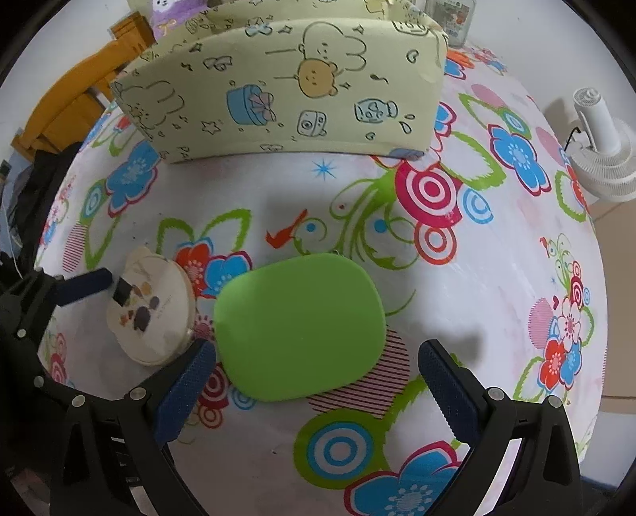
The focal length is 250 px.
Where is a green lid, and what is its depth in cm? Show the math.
Pixel: (301, 326)
Edges: (282, 261), (318, 392)
Apparent span = √((318 - 282)² + (392 - 261)²) = 136 px
Real span ≈ 7.2 cm
Depth = focal length · real span / apparent span = 250 · 7.2 / 136 = 13.2 cm
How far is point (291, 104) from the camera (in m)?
0.110
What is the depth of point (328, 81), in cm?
9.3
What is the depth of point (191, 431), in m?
0.115
